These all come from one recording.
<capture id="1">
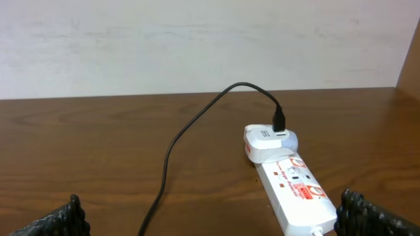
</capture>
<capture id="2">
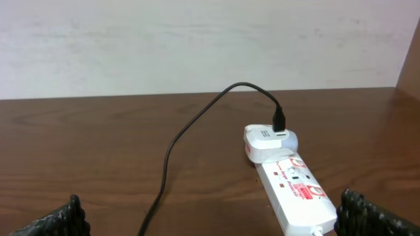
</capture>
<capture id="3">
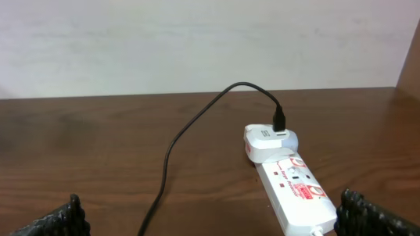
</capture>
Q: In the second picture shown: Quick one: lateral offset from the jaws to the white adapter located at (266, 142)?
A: 8.0 cm right
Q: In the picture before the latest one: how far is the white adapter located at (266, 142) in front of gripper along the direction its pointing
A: Roughly 23.4 cm
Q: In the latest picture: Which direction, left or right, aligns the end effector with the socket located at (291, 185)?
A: Right
